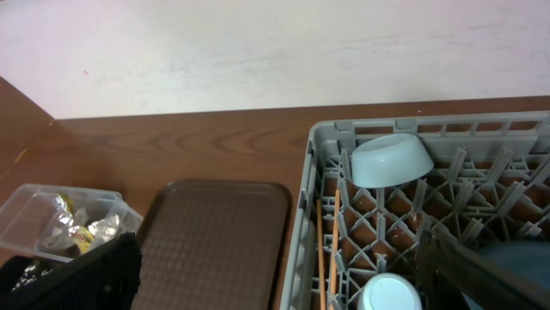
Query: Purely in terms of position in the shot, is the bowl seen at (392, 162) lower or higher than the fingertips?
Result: Higher
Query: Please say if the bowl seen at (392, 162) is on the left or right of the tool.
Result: Right
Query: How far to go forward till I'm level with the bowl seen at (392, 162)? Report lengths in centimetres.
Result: 26.6 centimetres
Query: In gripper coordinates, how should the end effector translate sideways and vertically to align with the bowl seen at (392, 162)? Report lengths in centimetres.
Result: 16.0 centimetres to the right and 9.5 centimetres down
